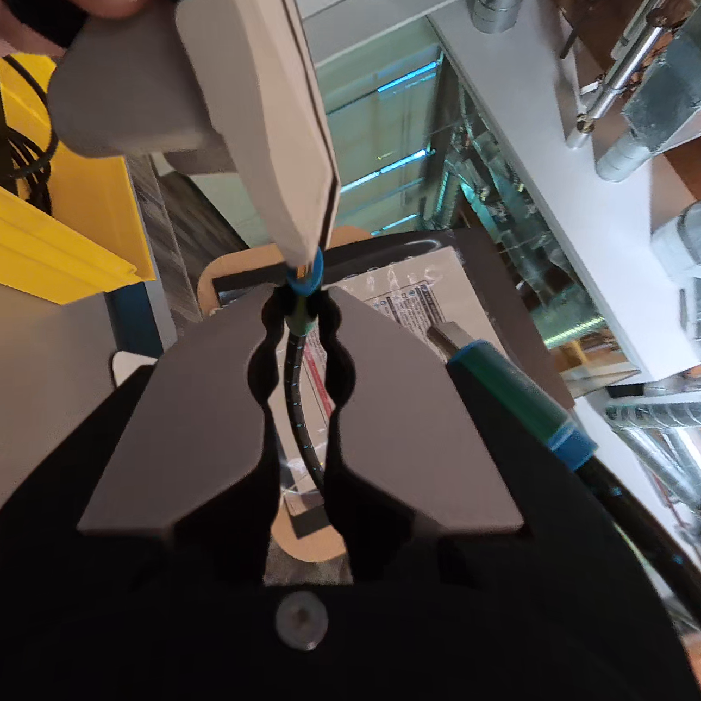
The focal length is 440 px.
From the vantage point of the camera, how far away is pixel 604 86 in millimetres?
2377

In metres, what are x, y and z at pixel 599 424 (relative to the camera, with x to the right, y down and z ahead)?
(1.982, 0.563, 3.880)

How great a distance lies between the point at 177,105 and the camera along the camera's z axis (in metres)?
0.083

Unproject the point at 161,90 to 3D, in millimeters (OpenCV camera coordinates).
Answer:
(-40, -54, 83)

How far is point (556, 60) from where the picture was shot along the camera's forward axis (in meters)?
2.965

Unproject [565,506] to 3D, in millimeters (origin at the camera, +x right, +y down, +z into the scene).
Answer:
(32, 23, 73)

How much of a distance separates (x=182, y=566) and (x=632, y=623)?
0.186 feet

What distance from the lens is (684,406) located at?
279.4 centimetres

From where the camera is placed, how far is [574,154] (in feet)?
9.434

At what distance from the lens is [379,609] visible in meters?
0.055

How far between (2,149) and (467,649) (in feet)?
1.383

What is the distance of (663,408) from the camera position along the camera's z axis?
2.933 m

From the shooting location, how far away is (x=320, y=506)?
44.7 cm

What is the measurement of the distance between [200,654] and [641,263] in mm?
3261

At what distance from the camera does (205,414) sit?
0.268 ft
